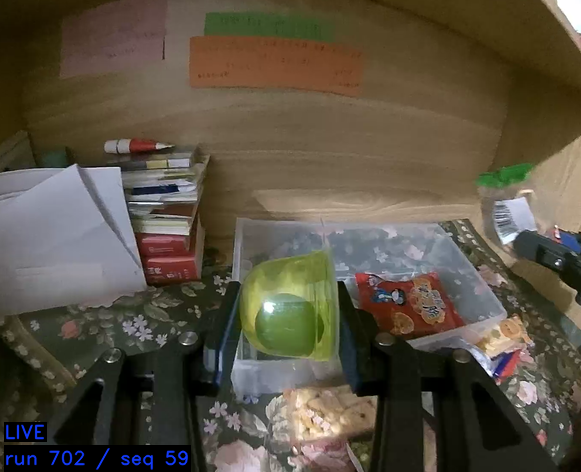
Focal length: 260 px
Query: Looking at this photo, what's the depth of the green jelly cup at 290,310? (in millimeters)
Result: 94 mm
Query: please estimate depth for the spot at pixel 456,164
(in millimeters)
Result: 376 mm
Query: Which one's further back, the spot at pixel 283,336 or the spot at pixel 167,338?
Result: the spot at pixel 167,338
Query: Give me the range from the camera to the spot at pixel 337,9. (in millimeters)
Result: 213 mm
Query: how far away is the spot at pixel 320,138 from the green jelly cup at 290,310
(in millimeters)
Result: 270 mm
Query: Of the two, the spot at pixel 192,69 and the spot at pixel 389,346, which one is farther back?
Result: the spot at pixel 192,69
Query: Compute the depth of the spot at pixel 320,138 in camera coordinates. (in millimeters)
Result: 315 mm
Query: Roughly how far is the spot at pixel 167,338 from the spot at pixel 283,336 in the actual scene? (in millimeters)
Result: 163 mm
